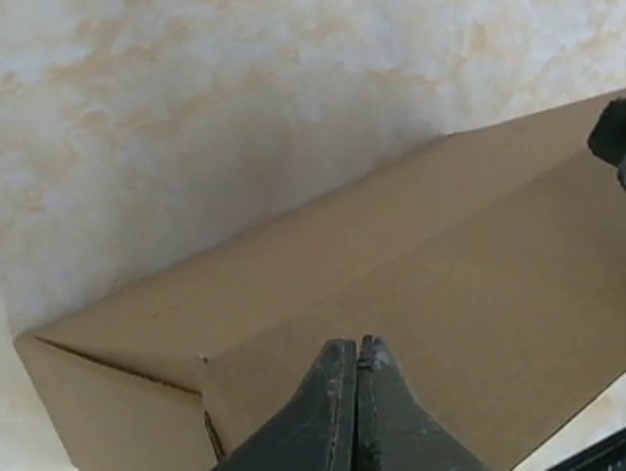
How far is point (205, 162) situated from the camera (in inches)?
14.47

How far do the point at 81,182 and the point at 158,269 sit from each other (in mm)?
51

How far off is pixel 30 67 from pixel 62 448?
0.16m

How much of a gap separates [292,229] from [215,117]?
78mm

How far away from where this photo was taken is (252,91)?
0.38m

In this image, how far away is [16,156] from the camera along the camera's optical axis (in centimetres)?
32.2

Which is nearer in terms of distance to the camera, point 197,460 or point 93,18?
point 197,460

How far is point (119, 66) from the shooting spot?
0.35m

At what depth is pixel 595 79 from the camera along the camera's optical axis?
527 mm

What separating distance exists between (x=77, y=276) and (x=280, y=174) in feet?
0.37

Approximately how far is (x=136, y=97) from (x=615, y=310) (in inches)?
9.37

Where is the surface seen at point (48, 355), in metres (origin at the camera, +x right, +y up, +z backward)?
(-0.095, -0.043, -0.280)

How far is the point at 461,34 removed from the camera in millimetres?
460

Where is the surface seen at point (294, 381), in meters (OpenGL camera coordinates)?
(-0.004, -0.032, -0.170)

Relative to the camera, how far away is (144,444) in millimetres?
223

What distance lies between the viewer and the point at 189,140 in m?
0.36

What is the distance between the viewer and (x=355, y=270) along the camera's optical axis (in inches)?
8.17

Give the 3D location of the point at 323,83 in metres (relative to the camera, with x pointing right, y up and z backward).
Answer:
(0.006, 0.079, -0.405)

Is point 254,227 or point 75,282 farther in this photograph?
point 254,227

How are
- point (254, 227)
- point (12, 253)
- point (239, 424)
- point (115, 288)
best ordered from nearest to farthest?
point (239, 424) < point (12, 253) < point (115, 288) < point (254, 227)

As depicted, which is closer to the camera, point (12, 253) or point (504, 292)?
point (504, 292)

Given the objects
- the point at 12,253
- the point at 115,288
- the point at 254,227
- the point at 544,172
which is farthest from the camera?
the point at 254,227

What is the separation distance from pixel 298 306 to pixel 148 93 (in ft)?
0.64
